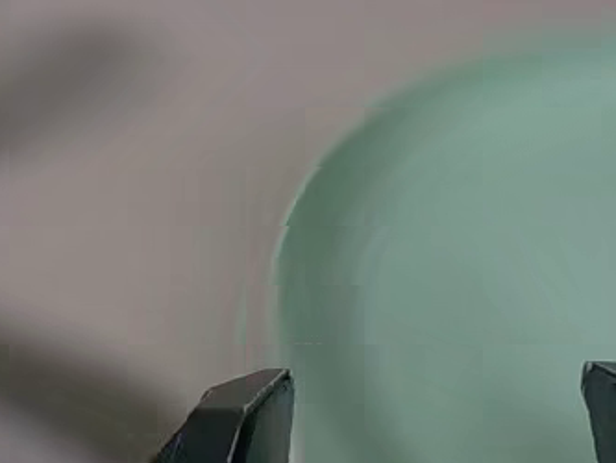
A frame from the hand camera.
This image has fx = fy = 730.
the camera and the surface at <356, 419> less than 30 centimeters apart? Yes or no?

Yes

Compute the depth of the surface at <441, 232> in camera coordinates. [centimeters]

It's 20.8 centimeters away.

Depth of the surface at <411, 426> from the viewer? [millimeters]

It's roughly 164 millimeters from the lens.

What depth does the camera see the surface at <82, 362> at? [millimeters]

The camera is 206 millimeters from the surface at <82, 362>.

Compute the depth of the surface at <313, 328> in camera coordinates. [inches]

The depth is 7.4 inches.

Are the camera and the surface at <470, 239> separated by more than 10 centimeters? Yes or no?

Yes

